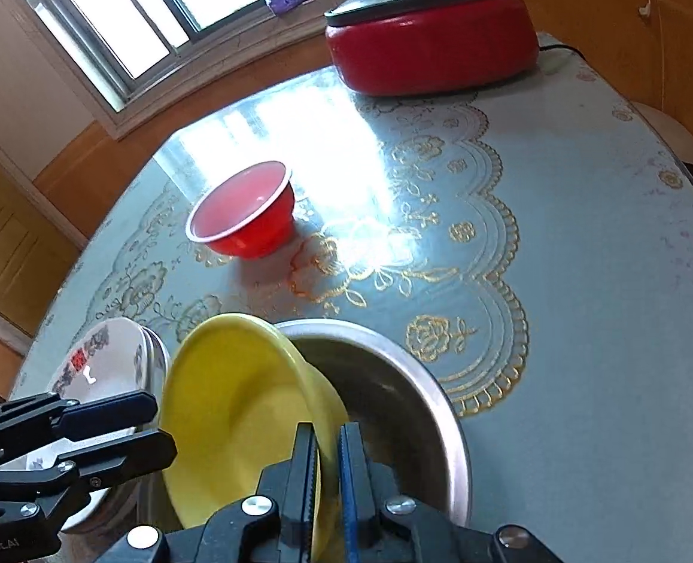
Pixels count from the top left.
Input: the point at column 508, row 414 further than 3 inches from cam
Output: yes
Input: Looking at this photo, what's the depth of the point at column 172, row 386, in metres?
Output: 0.165 metres
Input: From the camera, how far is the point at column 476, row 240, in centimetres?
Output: 26.6 centimetres
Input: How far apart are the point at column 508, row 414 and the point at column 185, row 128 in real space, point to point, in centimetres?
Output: 102.3 centimetres
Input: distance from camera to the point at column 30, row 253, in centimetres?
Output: 194.2 centimetres
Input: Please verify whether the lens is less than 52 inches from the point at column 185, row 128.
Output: yes
